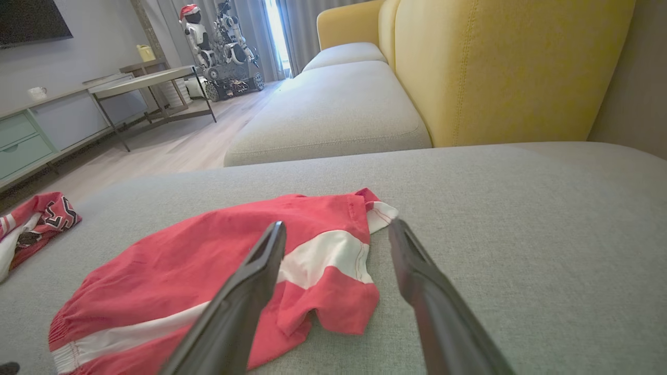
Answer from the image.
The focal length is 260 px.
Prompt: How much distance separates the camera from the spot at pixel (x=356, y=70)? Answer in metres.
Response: The spot at pixel (x=356, y=70) sits about 1.225 metres away.

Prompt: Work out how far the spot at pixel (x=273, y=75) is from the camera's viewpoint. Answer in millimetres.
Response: The spot at pixel (x=273, y=75) sits about 3546 millimetres away.

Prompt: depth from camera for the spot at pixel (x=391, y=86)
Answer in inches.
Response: About 36.3 inches from the camera.

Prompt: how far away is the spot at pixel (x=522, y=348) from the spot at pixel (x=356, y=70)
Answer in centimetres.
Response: 129.9 centimetres

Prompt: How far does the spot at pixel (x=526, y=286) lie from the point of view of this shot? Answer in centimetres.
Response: Somewhere near 20.8 centimetres.

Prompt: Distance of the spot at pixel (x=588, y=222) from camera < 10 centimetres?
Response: no

